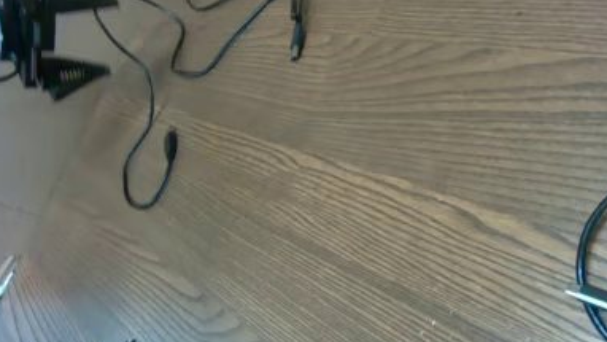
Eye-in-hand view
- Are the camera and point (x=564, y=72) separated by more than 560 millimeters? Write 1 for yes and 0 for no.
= 0
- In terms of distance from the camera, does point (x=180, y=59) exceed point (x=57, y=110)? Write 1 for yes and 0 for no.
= 0
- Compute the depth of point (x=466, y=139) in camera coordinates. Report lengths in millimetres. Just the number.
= 368
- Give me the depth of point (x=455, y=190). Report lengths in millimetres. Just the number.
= 358
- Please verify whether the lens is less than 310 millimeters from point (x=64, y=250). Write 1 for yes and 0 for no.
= 0
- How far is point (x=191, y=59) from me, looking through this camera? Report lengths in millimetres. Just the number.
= 706
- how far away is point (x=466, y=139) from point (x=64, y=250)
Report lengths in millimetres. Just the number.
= 600
